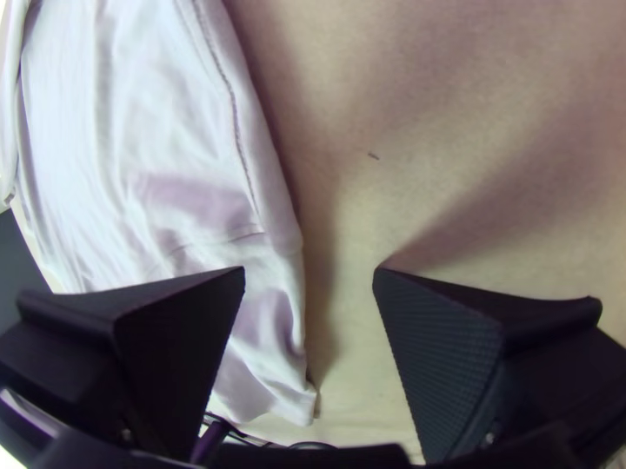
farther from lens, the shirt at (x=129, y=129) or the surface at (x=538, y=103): The shirt at (x=129, y=129)
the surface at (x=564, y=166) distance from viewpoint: 2.7 inches
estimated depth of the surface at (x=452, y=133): 3.1 inches
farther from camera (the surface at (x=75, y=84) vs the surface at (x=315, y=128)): The surface at (x=75, y=84)
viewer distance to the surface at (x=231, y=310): 4.3 inches
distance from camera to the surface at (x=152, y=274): 7.3 inches
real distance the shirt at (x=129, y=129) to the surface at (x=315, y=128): 4.3 inches
